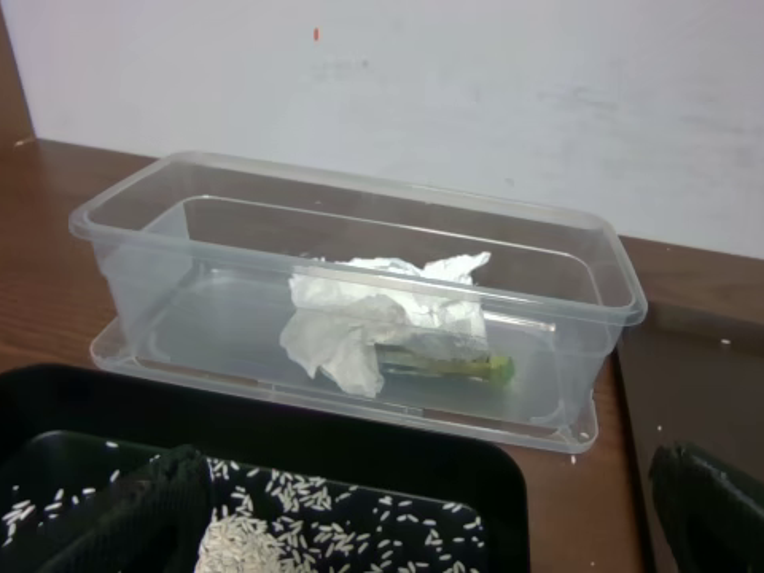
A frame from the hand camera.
[request] How far must the arm move sideways so the gripper is aligned with the black tray near column 19, row 436?
[reply] About 8.6 inches to the left, I think.
[request] how far forward must the claw go to be level with the black tray near column 19, row 436
[reply] Approx. 5.5 inches.
